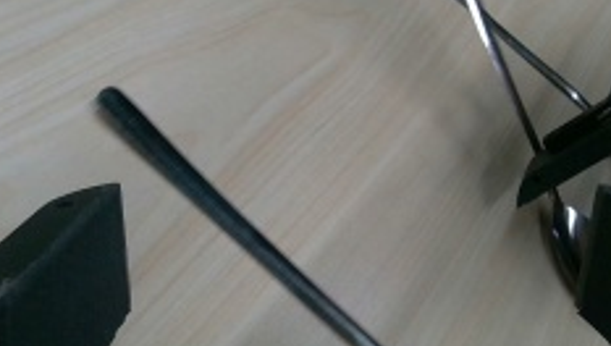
(1) the spot at pixel (347,1) or the spot at pixel (454,313) nearer to camera
Solution: the spot at pixel (454,313)
(2) For the log: distance between the black-handled spoon near (274,255) and the spot at pixel (533,148)? No need to be exact. Write numbers in words.
Solution: twelve centimetres
(3) how much further back is the spot at pixel (588,331) compared to the black-handled spoon near (274,255)
No need to be exact. Write numbers in words.
Solution: three centimetres
(4) The spot at pixel (533,148) is less than 14 centimetres from camera, true?
Solution: no
(5) Report the depth value at the spot at pixel (250,171). No need to be exact. Write numbers in words.
Solution: eighteen centimetres
